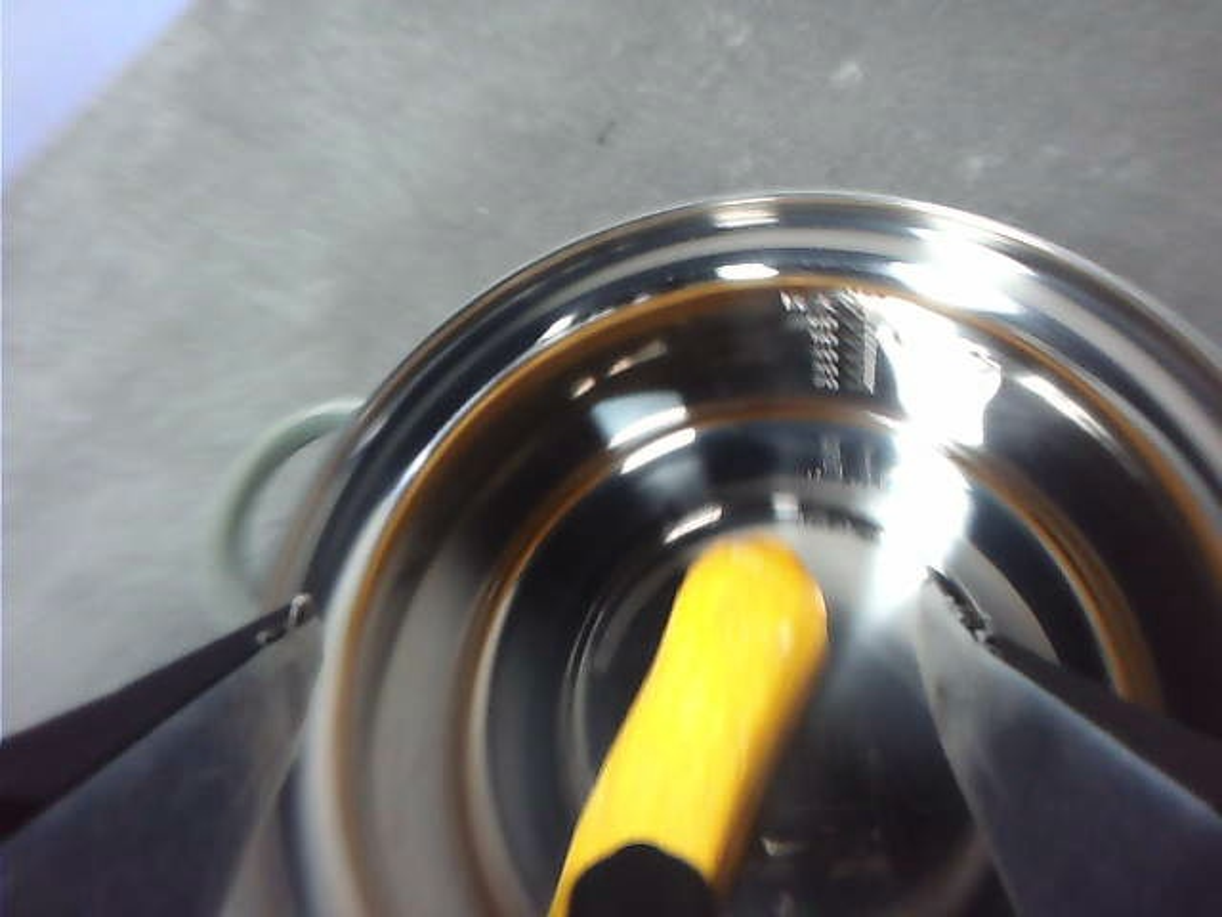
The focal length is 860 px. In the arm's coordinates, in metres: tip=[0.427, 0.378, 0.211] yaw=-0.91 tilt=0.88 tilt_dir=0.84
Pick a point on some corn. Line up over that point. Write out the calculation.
Corn: pixel (703, 723)
Going straight down, the gripper lands at: (701, 738)
Gap right in the image ≈ 0.001 m
Gap up in the image ≈ 0.004 m
Image right, in the arm's axes = (cos(yaw), sin(yaw)) = (cos(-0.91), sin(-0.91)) = (0.614, -0.790)
Image up, in the arm's axes = (-sin(yaw), cos(yaw)) = (0.790, 0.614)
Move = gap right · image right + gap up · image up = 0.001 · (0.614, -0.790) + 0.004 · (0.790, 0.614) = (0.004, 0.002) m
Goal = tip + move = (0.427, 0.378) + (0.004, 0.002) = (0.431, 0.380) m
Distance to move = √(0.004² + 0.002²) = 0.004 m
Lined up to begin with (within 0.02 m)? 0.004 < 0.02, so yes
